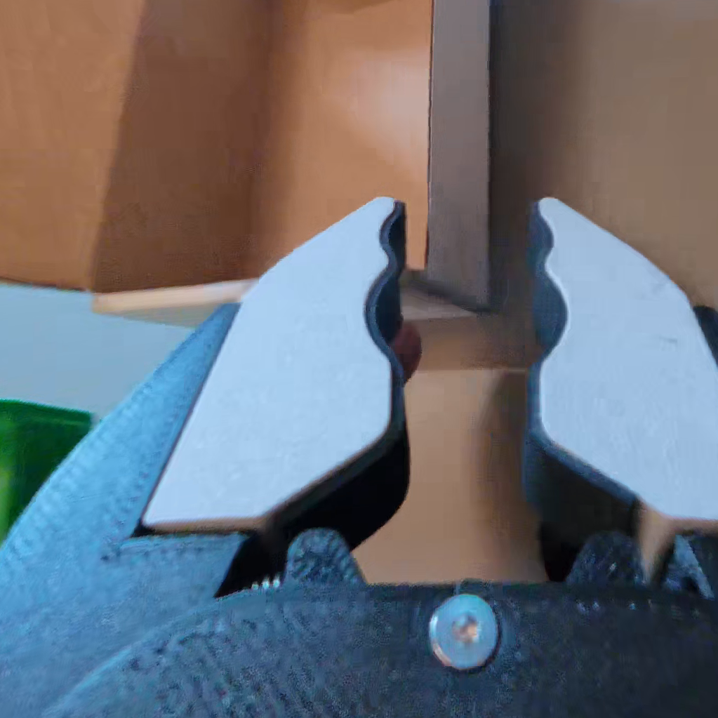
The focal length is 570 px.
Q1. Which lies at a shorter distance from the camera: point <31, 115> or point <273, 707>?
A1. Point <273, 707> is nearer.

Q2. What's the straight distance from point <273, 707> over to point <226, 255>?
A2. About 180 millimetres apart.

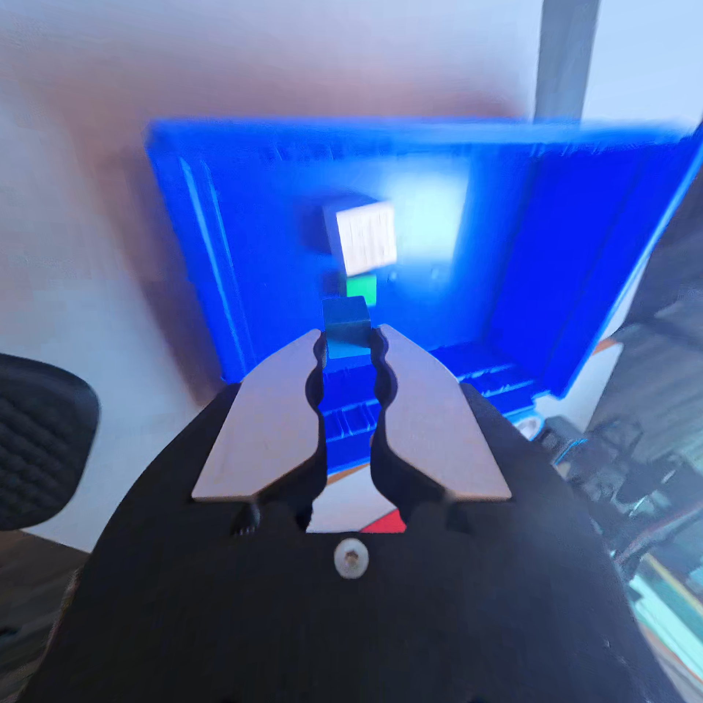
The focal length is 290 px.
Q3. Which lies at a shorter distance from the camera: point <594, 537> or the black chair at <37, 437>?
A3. Point <594, 537> is nearer.

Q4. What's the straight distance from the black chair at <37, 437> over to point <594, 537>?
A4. About 326 millimetres apart.

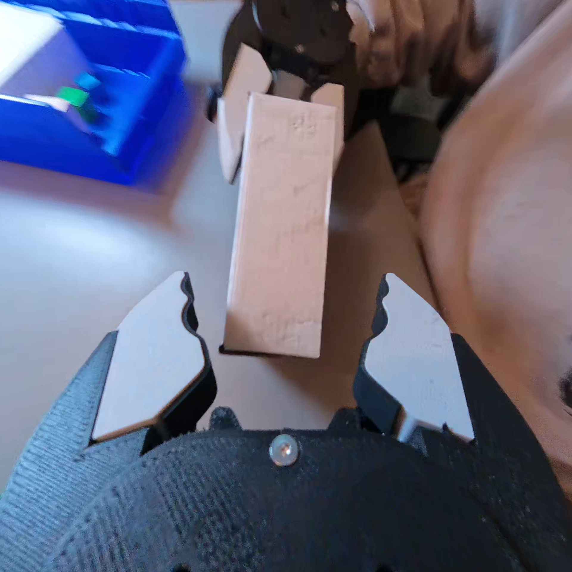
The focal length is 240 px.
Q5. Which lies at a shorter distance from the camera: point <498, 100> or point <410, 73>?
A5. Point <498, 100> is nearer.

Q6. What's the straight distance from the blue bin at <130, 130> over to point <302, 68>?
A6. About 187 millimetres apart.

